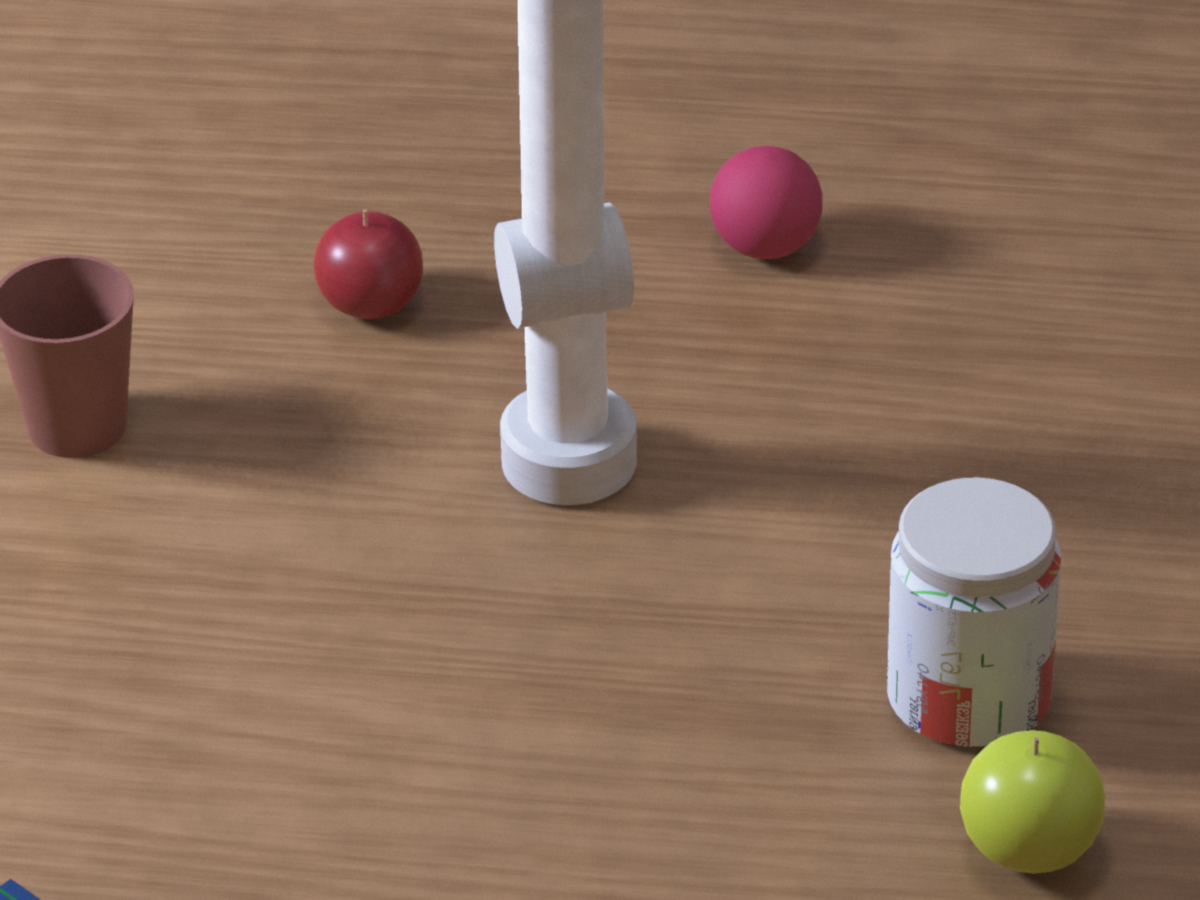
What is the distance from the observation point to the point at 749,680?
7.867ft

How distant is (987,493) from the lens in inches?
91.61

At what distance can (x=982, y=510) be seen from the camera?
231.7 centimetres

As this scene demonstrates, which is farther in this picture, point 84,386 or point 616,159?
point 616,159

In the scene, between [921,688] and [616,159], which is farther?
[616,159]

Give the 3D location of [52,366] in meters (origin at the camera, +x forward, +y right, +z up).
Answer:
(2.494, -0.301, 0.046)

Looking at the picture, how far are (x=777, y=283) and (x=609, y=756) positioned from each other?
41.0 cm

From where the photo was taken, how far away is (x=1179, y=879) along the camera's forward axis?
2280 mm

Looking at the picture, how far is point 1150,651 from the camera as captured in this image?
2409 mm

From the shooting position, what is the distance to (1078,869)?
2.286 m

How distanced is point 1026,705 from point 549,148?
38.0cm

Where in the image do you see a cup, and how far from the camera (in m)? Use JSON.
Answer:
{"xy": [69, 350], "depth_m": 2.485}

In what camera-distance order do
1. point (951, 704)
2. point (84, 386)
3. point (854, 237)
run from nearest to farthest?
1. point (951, 704)
2. point (84, 386)
3. point (854, 237)

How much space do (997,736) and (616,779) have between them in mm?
198

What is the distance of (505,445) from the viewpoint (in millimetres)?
2506

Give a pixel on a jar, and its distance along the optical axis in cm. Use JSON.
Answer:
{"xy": [973, 612], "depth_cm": 228.8}

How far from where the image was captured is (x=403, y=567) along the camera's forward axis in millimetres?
2472

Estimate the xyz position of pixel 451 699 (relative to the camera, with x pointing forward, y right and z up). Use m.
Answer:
(2.391, -0.078, -0.132)

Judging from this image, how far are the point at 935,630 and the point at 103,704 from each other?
1.455 ft
